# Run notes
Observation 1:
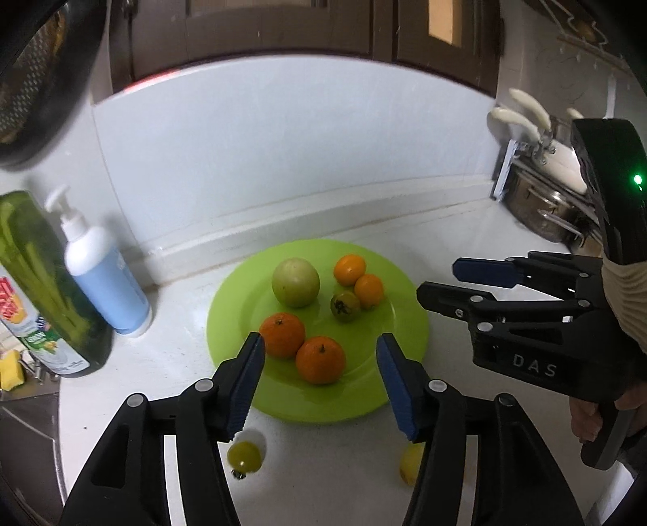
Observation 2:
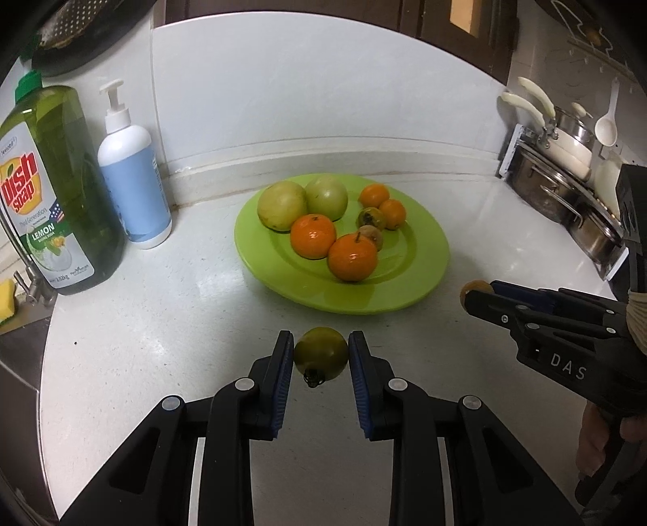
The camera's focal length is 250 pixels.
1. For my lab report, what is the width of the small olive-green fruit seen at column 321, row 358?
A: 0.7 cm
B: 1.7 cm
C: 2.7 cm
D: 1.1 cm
C: 2.7 cm
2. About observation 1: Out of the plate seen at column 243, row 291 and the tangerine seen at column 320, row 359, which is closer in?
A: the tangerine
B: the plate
A: the tangerine
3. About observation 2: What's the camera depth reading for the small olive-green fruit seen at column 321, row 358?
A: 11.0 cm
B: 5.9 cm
A: 11.0 cm
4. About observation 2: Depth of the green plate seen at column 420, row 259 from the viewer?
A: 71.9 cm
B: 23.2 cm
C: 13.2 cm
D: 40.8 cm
B: 23.2 cm
